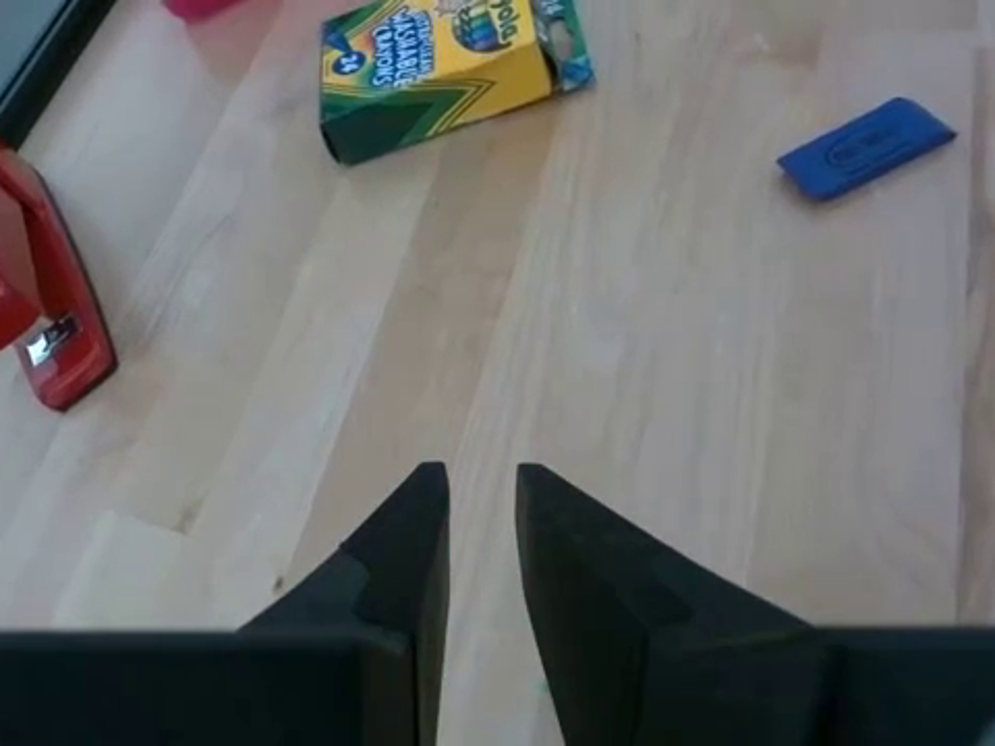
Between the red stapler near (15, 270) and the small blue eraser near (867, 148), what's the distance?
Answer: 0.326 meters.
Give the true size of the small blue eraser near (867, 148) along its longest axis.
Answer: 0.048 meters.
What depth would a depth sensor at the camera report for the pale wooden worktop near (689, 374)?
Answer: 0.210 meters.
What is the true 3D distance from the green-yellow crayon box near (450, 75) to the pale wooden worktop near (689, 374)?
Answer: 0.154 meters.
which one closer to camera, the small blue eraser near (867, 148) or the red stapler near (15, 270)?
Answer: The small blue eraser.
